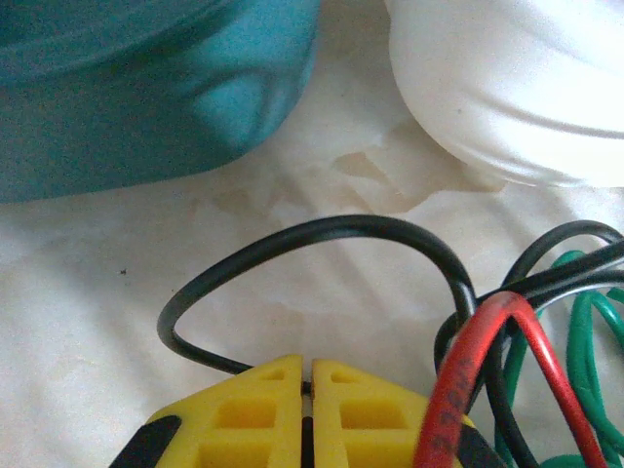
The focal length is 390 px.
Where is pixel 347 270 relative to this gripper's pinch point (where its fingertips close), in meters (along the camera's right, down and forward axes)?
(0.010, -0.025, 0.009)

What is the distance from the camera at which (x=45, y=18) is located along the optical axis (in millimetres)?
122

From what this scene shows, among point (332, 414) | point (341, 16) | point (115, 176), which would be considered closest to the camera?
point (332, 414)

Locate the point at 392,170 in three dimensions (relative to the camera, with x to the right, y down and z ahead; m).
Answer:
(0.024, -0.019, 0.108)

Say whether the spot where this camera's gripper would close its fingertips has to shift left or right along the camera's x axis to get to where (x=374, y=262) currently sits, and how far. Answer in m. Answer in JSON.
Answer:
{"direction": "right", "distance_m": 0.018}

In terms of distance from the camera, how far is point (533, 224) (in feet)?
0.34

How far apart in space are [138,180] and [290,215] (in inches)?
1.59

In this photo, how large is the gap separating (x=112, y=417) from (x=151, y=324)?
2.5cm

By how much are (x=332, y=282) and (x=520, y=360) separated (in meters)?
0.05

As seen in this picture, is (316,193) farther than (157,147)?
Yes

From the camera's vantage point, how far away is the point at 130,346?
102 mm

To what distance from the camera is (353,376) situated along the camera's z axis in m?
0.08

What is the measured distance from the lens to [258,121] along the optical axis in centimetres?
9.1

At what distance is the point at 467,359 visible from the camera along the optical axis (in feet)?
0.15

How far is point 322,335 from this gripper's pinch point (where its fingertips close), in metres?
0.01

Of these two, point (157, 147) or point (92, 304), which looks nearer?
point (157, 147)

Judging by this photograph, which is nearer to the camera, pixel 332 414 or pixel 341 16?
pixel 332 414

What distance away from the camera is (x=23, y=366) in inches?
4.06

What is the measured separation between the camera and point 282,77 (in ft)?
0.27

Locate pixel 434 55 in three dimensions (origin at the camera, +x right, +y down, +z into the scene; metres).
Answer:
(0.025, -0.035, 0.073)

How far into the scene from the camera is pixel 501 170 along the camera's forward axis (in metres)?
0.09

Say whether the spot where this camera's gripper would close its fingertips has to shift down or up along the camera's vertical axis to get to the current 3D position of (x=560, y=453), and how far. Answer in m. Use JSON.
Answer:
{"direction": "down", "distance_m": 0.018}

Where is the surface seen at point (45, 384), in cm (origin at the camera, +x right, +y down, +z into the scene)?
(-7.0, 4.0, 10.2)

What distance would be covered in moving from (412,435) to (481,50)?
62 millimetres

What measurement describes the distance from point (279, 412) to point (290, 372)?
15 mm

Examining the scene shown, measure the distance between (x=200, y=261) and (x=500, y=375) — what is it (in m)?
0.08

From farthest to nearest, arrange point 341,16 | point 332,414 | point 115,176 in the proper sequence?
1. point 341,16
2. point 115,176
3. point 332,414
